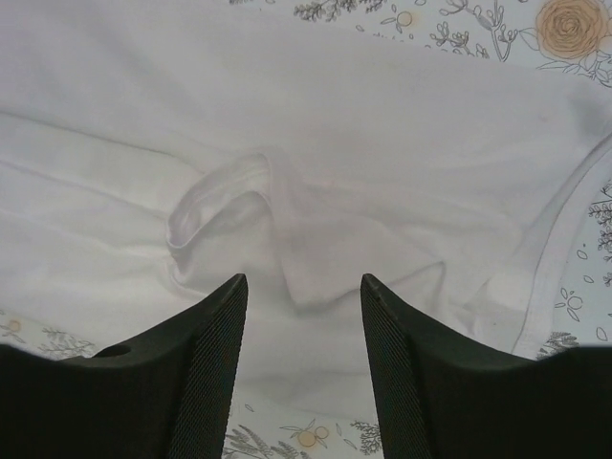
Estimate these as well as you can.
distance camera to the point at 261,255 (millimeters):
244
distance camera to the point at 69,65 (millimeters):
253
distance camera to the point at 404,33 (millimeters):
230
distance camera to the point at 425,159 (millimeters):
229
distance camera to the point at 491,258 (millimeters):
227
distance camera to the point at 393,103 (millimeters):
232
